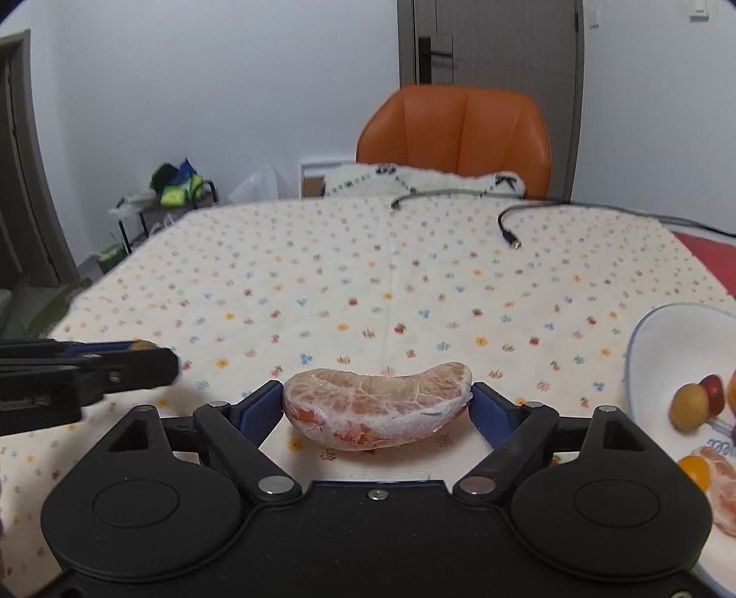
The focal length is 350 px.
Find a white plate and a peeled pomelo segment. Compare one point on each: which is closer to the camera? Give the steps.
White plate: pixel (673, 345), depth ~ 15.5 cm
Peeled pomelo segment: pixel (341, 410), depth ~ 11.9 cm
Depths: 11.9 < 15.5
Closer to the camera: peeled pomelo segment
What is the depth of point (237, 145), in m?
1.507
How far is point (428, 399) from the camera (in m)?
0.123
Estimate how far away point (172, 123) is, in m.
1.422
